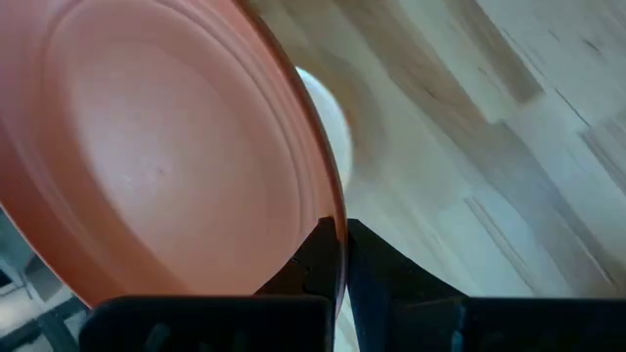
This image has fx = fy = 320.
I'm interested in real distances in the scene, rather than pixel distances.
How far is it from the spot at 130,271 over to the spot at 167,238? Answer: approximately 3.6 cm
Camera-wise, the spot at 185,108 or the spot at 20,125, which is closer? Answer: the spot at 185,108
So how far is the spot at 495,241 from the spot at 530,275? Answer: approximately 4.3 cm
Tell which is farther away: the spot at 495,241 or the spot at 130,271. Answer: the spot at 495,241
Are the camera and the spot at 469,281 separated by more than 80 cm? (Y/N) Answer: N
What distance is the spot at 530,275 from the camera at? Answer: approximately 28.8 cm
